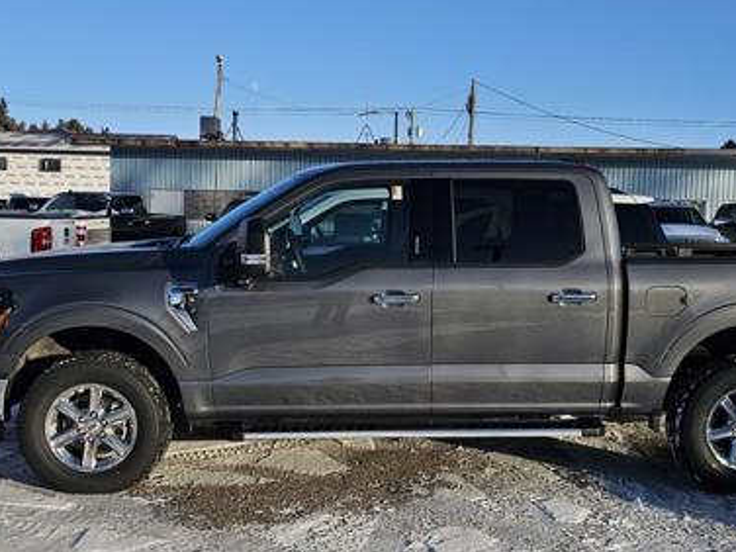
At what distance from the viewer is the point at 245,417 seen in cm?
516

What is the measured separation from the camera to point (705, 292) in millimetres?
5116

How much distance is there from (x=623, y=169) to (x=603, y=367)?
103 ft

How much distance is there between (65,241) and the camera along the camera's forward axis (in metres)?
11.4

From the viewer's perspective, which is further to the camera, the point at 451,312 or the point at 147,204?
the point at 147,204

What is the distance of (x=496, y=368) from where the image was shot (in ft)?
16.8

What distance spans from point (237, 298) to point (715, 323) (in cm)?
271

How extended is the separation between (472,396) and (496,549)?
0.96 metres

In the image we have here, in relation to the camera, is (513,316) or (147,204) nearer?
(513,316)

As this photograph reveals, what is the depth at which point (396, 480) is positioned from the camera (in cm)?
548

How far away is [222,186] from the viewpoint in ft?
115

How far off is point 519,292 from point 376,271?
0.81 m

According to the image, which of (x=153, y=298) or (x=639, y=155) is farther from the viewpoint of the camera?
(x=639, y=155)

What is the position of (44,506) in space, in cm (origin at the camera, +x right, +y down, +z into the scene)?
(-176, 125, 498)

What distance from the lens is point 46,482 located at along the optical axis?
5152mm

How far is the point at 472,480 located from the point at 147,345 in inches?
82.3

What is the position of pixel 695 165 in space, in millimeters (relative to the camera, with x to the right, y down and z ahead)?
(12765, -4304, 35028)

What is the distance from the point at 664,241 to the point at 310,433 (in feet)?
8.81

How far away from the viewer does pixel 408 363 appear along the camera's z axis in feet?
16.7

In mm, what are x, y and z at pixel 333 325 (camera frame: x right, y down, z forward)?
(-189, 277, 5040)

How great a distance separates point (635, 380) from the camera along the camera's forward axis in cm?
517
